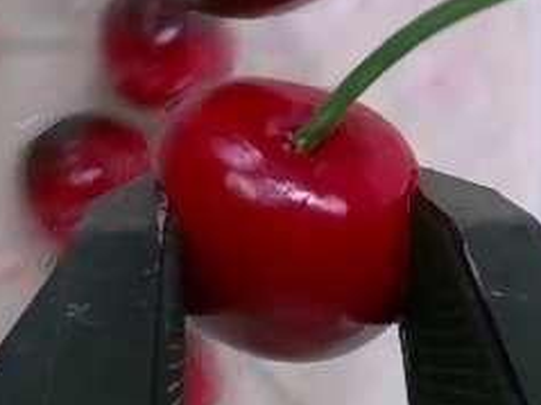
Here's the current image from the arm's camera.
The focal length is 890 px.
Question: Determine the physical width of the red cherry @ (295, 236). Measure in cm. Tell me briefly.
Answer: roughly 2.3 centimetres

Question: what is distance of the red cherry @ (295, 236) to the camera
Measure in cm. Tell me briefly.
Answer: The camera is 8.3 centimetres from the red cherry @ (295, 236).

